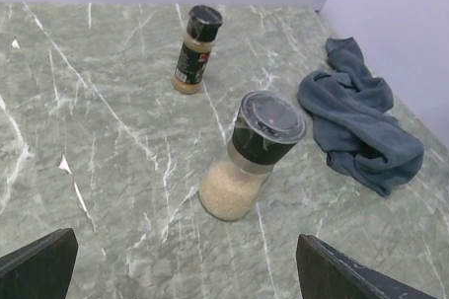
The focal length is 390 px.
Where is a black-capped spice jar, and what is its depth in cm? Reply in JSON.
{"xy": [205, 19], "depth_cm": 44.1}
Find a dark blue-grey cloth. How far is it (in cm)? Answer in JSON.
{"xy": [367, 147], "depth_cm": 51.3}
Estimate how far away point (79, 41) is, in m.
0.514
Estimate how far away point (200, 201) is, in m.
0.421
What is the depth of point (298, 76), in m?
0.631
